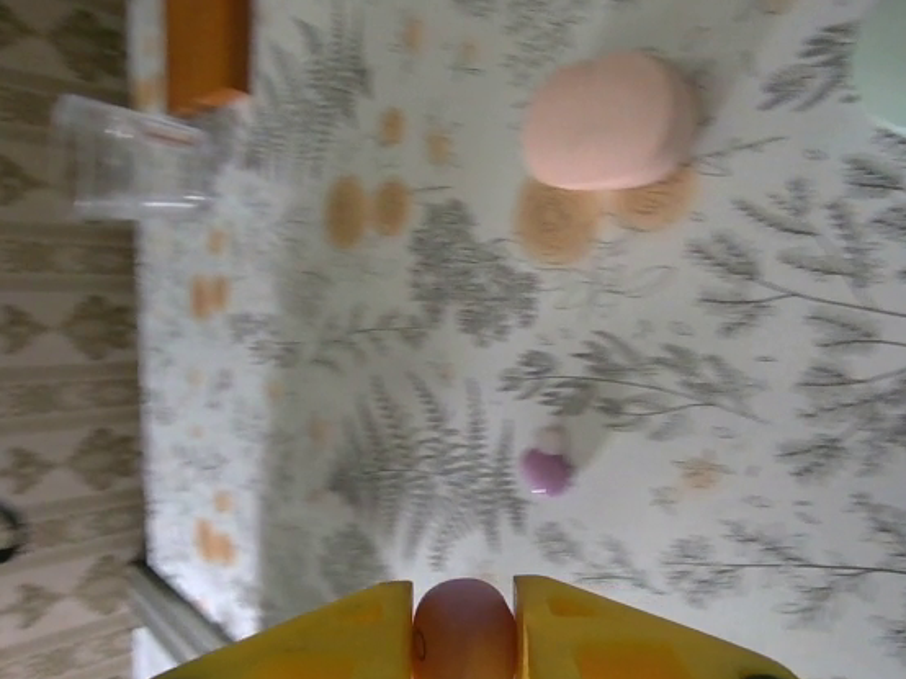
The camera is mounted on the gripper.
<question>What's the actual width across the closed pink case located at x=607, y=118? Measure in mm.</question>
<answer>Somewhere near 58 mm.</answer>
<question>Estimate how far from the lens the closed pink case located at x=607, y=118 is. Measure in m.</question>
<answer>0.201 m or so.</answer>
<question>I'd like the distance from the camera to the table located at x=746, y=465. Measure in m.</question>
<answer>I'd say 0.202 m.</answer>
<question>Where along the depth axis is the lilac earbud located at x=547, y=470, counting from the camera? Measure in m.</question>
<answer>0.247 m from the camera.</answer>
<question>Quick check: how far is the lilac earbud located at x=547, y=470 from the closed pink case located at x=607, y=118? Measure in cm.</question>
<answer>Around 12.8 cm.</answer>
